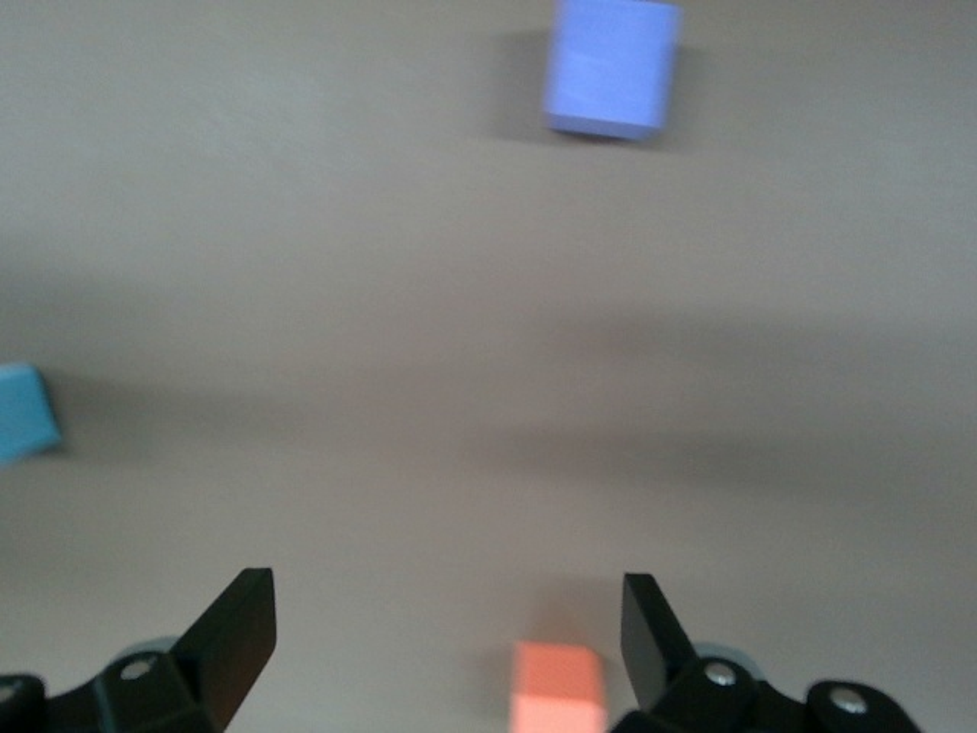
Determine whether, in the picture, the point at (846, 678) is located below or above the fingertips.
below
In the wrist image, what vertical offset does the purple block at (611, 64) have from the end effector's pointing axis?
up by 202 mm
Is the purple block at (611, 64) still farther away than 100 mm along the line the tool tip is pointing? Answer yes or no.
yes
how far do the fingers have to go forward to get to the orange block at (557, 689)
252 mm
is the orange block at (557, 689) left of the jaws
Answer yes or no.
no
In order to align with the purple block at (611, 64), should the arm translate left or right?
right
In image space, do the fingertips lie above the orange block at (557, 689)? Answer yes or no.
yes
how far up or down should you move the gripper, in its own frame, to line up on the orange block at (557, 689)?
down by 211 mm
